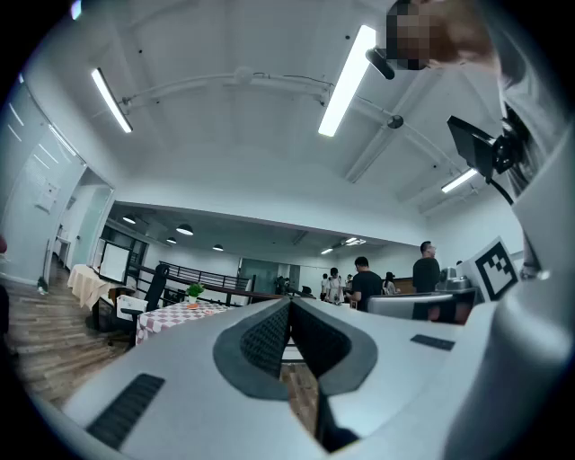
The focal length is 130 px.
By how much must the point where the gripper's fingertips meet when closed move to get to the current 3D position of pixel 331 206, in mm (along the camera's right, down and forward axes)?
(810, -542, 2425)

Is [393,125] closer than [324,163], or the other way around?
[393,125]

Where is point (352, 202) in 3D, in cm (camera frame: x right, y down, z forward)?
(134.1, -60.6, 266.4)

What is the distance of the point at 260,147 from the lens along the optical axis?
2.60 meters

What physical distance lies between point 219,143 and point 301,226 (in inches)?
101.02

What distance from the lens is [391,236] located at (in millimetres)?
2551

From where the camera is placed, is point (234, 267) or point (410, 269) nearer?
point (410, 269)

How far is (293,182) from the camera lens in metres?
2.58

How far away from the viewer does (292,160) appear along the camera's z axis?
109.01 inches

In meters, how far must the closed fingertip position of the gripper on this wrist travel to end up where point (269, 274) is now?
7.38

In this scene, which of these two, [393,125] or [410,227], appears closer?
[393,125]

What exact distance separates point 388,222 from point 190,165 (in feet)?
14.93

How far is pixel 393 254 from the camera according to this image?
14.351ft

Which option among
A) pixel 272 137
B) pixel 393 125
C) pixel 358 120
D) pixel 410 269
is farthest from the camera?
pixel 410 269

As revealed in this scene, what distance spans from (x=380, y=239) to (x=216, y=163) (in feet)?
12.30

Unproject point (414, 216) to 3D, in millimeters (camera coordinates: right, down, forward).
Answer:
(3488, -426, 2955)

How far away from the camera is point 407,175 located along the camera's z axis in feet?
7.94

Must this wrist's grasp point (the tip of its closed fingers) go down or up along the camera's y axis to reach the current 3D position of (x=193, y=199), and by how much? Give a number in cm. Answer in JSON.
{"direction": "up", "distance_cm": 62.4}

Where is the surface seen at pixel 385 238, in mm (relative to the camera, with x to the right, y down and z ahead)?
(2045, 151, 2504)

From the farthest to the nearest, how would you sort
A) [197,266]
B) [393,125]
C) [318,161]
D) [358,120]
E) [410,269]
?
[197,266] > [410,269] > [318,161] > [358,120] > [393,125]

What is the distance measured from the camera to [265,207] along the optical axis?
2300mm

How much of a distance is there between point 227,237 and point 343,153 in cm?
630.4

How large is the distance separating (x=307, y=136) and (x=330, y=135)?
109.0 cm

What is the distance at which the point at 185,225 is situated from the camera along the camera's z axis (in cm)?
350.1

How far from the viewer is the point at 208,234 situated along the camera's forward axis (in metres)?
6.62

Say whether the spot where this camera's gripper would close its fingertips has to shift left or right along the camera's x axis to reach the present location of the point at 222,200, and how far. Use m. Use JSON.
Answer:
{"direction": "left", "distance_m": 1.175}

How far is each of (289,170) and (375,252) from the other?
5074mm
